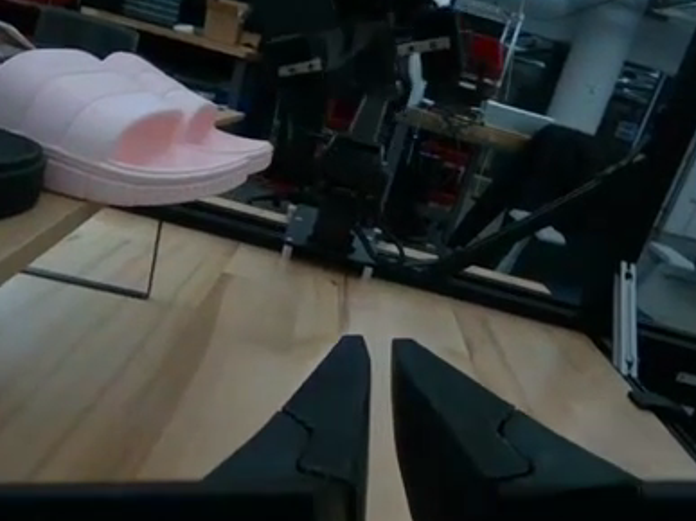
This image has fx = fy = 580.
How far sideways must you move the gripper to be aligned with the pale pink slide at pixel [105, 126]?
A. right: 5 inches B. left: 5 inches

B

Camera distance of the pale pink slide at pixel [105, 126]?
A. 12 inches B. 6 inches C. 3 inches D. 2 inches

A

In the wrist image, what vertical offset does the pale pink slide at pixel [105, 126] have from the end effector's pointing axis?
A. up: 1 inch B. down: 1 inch

A

